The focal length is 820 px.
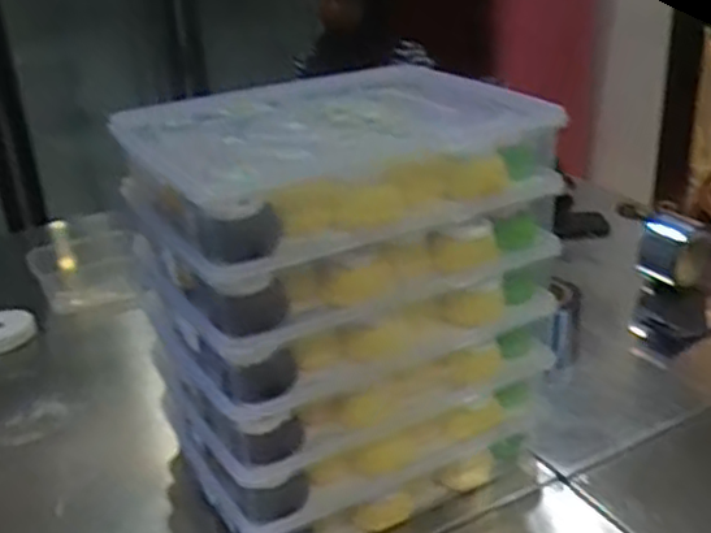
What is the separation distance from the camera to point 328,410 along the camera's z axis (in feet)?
2.453

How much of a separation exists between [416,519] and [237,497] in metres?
0.197

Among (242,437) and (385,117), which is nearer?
(242,437)

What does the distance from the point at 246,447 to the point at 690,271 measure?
840 millimetres

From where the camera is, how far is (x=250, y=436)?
70.8cm

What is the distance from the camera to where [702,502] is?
0.964 m

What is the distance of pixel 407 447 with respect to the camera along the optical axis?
819mm

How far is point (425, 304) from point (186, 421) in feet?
0.945

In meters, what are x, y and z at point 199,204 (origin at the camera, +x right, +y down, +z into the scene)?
(-0.115, -0.046, 0.613)

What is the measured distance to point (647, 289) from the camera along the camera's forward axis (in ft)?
4.282

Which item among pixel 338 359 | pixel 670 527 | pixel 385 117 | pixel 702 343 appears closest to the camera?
pixel 338 359

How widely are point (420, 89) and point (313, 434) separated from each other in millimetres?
424

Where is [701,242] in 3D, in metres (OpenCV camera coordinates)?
(0.550, -0.038, 1.292)

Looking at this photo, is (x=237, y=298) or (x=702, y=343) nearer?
(x=237, y=298)

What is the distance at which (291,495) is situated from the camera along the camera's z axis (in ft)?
2.477

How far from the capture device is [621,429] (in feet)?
3.311

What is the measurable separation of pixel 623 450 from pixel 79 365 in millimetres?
746

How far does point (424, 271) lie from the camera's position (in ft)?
2.478

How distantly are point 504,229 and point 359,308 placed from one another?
180 mm

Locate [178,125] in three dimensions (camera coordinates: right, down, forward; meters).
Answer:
(-0.178, -0.142, 0.834)

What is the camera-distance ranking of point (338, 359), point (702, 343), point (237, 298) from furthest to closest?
point (702, 343) → point (338, 359) → point (237, 298)

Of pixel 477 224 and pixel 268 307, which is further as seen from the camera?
pixel 477 224

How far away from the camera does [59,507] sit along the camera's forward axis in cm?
89.3
